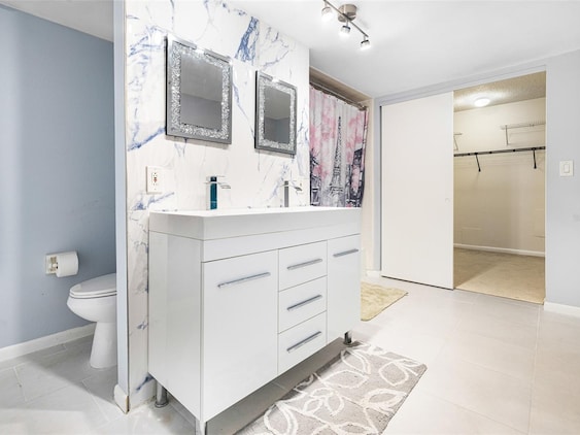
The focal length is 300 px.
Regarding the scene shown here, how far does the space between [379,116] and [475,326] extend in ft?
8.19

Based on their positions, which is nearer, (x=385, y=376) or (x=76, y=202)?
(x=385, y=376)

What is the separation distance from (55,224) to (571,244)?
13.3 ft

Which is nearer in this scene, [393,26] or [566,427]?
[566,427]

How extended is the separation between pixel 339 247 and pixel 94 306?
147 cm

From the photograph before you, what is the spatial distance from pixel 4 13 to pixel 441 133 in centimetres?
369

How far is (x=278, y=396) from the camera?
1509mm

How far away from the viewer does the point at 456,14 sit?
6.71 ft

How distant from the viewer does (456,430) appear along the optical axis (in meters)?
1.30

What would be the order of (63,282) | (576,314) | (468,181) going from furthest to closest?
(468,181) > (576,314) > (63,282)

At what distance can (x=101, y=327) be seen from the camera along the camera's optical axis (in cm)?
178

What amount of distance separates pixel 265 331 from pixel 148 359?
2.03 feet

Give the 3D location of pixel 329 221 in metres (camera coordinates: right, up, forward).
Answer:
(0.22, -0.02, 1.73)

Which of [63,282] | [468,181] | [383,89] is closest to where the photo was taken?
[63,282]

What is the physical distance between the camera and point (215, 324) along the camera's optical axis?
1.17m

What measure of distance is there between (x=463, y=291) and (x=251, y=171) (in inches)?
104

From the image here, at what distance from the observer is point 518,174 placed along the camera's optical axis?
4.84 meters

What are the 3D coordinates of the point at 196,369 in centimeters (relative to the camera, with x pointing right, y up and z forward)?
(-37, -60, 117)

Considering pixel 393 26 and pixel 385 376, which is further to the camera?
pixel 393 26

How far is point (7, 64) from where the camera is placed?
180cm

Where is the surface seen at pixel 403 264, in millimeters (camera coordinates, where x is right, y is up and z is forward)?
(1332, -553, 3577)

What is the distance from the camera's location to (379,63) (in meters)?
2.78

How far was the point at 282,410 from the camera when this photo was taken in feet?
4.59
